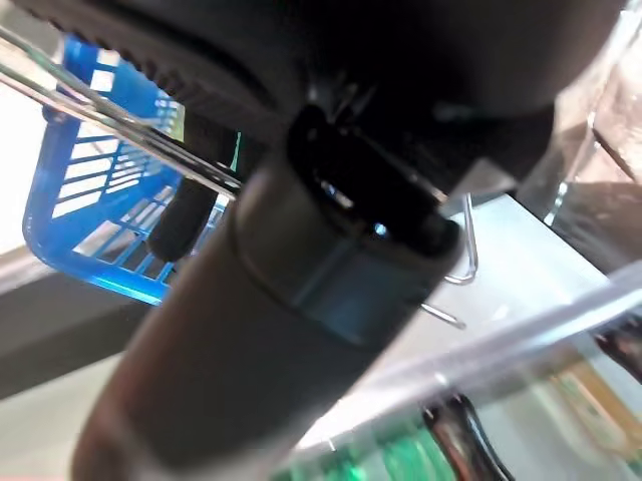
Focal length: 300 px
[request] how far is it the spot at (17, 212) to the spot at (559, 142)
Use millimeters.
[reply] Roughly 1032 millimeters.
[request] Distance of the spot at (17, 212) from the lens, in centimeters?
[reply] Roughly 51.1 centimeters.
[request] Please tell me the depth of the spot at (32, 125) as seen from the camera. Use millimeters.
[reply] Roughly 443 millimeters.
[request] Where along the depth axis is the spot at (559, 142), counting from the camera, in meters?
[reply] Roughly 0.621 meters.
